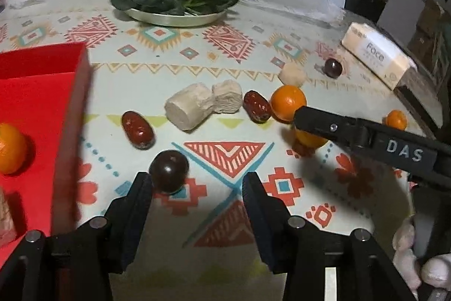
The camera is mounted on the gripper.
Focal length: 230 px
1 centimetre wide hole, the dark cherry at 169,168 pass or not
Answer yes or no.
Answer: no
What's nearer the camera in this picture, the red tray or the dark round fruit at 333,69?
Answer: the red tray
